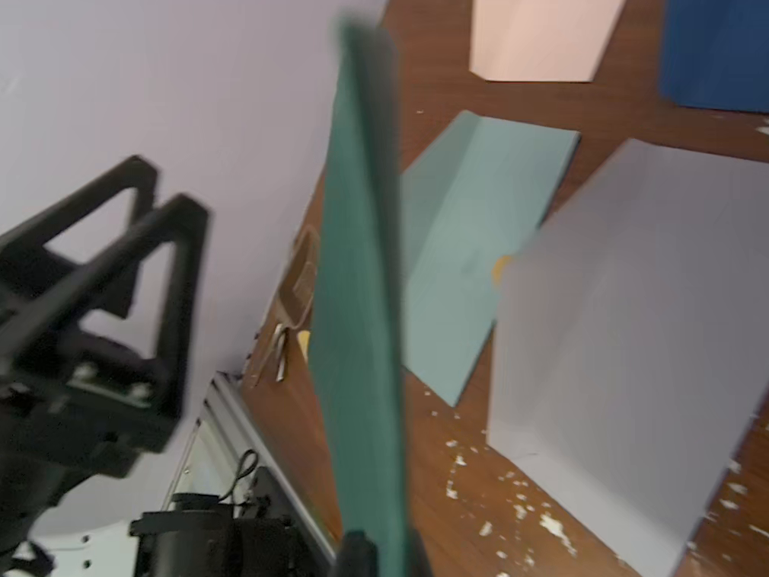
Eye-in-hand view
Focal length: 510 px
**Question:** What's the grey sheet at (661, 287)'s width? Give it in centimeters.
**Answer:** Around 18.7 cm across.

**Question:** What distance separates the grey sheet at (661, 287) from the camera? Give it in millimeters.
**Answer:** About 341 mm from the camera.

